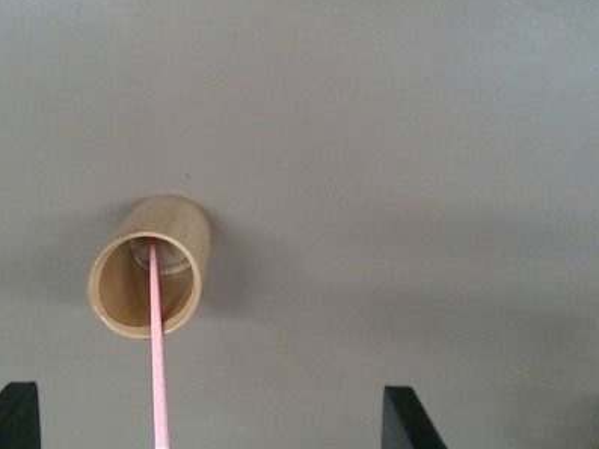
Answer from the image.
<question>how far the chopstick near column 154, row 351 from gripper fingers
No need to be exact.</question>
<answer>10in</answer>
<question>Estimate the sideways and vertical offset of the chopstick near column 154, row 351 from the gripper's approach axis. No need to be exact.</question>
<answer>2in left / 3in down</answer>
